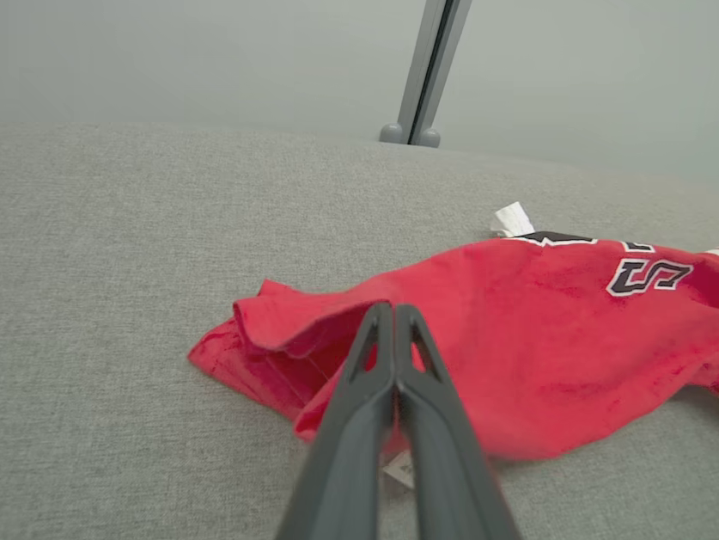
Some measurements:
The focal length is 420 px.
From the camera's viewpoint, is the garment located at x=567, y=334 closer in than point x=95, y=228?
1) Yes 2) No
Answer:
1
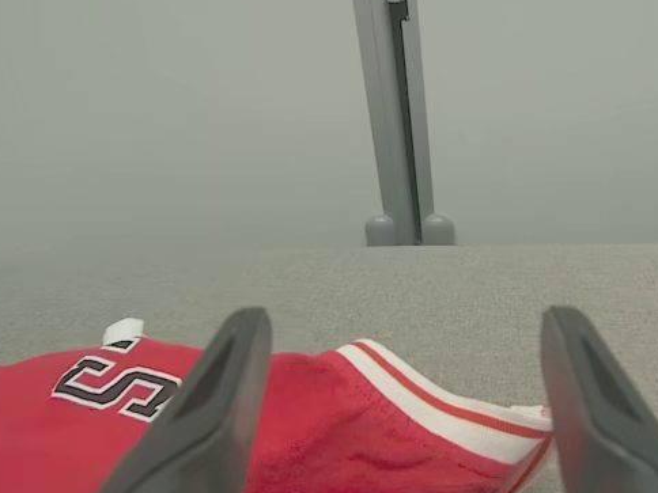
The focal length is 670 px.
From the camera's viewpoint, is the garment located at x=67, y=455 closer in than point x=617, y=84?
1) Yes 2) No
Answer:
1
